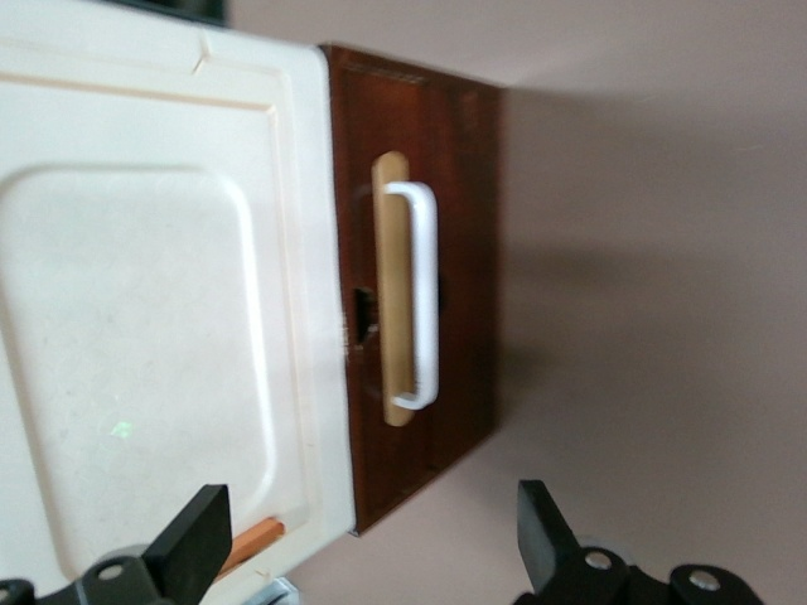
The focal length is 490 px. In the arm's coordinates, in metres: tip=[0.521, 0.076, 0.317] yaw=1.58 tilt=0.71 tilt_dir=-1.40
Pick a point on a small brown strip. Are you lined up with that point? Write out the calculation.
Small brown strip: at (254, 546)
Spot straight below the gripper: (638, 291)
Gap right in the image ≈ -0.133 m
Gap up in the image ≈ -0.128 m
Image right, in the arm's axes = (cos(yaw), sin(yaw)) = (cos(1.58), sin(1.58)) = (-0.009, 1.000)
Image up, in the arm's axes = (-sin(yaw), cos(yaw)) = (-1.000, -0.009)
Move = gap right × image right + gap up × image up = -0.133 × (-0.009, 1.000) + (-0.128) × (-1.000, -0.009) = (0.129, -0.132) m
New position = tip + move = (0.521, 0.076) + (0.129, -0.132) = (0.650, -0.056) m
Distance to move = √(0.129² + (-0.132)²) = 0.185 m
Lined up (within 0.02 m)? 0.185 ≥ 0.02, so no
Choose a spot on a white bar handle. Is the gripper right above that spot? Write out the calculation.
White bar handle: at (428, 290)
Spot straight below the gripper: (638, 291)
Gap right in the image ≈ -0.104 m
Gap up in the image ≈ 0.013 m
Image right, in the arm's axes = (cos(yaw), sin(yaw)) = (cos(1.58), sin(1.58)) = (-0.009, 1.000)
Image up, in the arm's axes = (-sin(yaw), cos(yaw)) = (-1.000, -0.009)
Move = gap right × image right + gap up × image up = -0.104 × (-0.009, 1.000) + 0.013 × (-1.000, -0.009) = (-0.012, -0.104) m
New position = tip + move = (0.521, 0.076) + (-0.012, -0.104) = (0.509, -0.028) m
Distance to move = √((-0.012)² + (-0.104)²) = 0.105 m
Lined up (within 0.02 m)? 0.105 ≥ 0.02, so no
